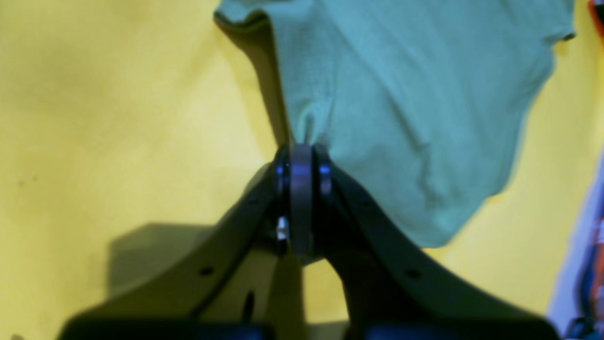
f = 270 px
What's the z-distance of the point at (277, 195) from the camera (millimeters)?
Approximately 89 mm.

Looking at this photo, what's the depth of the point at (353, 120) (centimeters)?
Around 14 cm.

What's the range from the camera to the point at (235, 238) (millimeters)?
Depth: 68 mm.

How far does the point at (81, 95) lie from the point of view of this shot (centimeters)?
10 cm.

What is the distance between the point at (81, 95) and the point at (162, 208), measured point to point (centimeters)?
My estimate is 5 cm.

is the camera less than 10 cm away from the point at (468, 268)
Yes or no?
no

